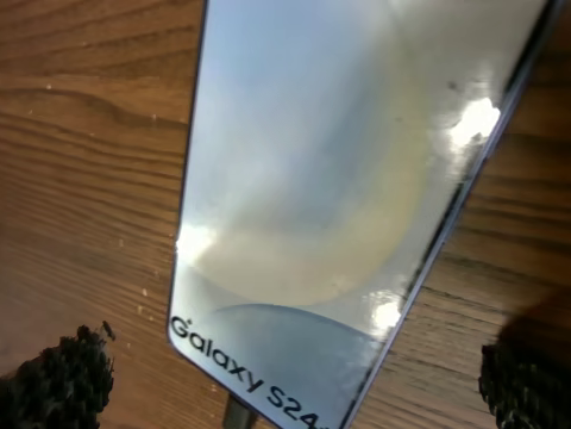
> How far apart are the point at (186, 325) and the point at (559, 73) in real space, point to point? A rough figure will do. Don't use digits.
One hundred thirty-three millimetres.
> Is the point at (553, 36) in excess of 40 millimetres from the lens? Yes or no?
Yes.
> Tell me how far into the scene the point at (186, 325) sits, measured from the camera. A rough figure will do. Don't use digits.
One hundred forty-three millimetres.
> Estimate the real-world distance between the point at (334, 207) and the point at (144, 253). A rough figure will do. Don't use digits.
Ninety-two millimetres.
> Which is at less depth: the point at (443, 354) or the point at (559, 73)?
The point at (559, 73).
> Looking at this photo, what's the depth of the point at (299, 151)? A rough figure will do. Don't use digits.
Ninety-six millimetres.
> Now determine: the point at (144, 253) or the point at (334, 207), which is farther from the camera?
The point at (144, 253).
